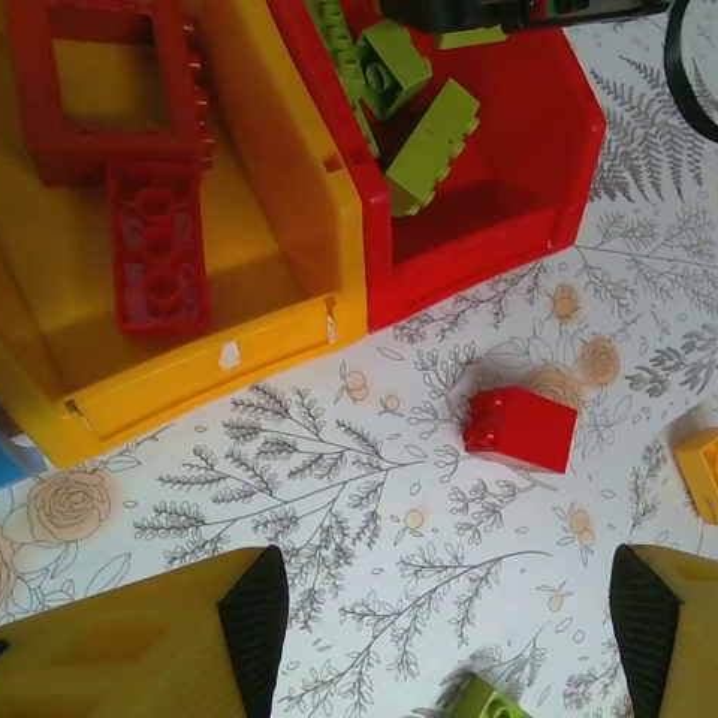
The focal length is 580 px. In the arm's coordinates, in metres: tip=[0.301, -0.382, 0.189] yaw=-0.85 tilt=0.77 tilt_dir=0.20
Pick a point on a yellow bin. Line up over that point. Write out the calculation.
Yellow bin: pixel (47, 298)
Going straight down, the gripper lands at: (272, 515)
Gap right in the image ≈ -0.088 m
Gap up in the image ≈ 0.083 m
Image right, in the arm's axes = (cos(yaw), sin(yaw)) = (cos(-0.85), sin(-0.85)) = (0.660, -0.751)
Image up, in the arm's axes = (-sin(yaw), cos(yaw)) = (0.751, 0.660)
Move = gap right × image right + gap up × image up = -0.088 × (0.660, -0.751) + 0.083 × (0.751, 0.660) = (0.004, 0.121) m
Goal = tip + move = (0.301, -0.382) + (0.004, 0.121) = (0.305, -0.261) m
Distance to move = √(0.004² + 0.121²) = 0.121 m
Already lined up (within 0.02 m)? 0.121 ≥ 0.02, so no
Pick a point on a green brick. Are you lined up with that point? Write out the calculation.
Green brick: pixel (395, 68)
Going straight down, the gripper lands at: (272, 515)
Gap right in the image ≈ 0.038 m
Gap up in the image ≈ 0.194 m
Image right, in the arm's axes = (cos(yaw), sin(yaw)) = (cos(-0.85), sin(-0.85)) = (0.660, -0.751)
Image up, in the arm's axes = (-sin(yaw), cos(yaw)) = (0.751, 0.660)
Move = gap right × image right + gap up × image up = 0.038 × (0.660, -0.751) + 0.194 × (0.751, 0.660) = (0.171, 0.100) m
Goal = tip + move = (0.301, -0.382) + (0.171, 0.100) = (0.472, -0.282) m
Distance to move = √(0.171² + 0.100²) = 0.198 m
Lined up (within 0.02 m)? 0.198 ≥ 0.02, so no
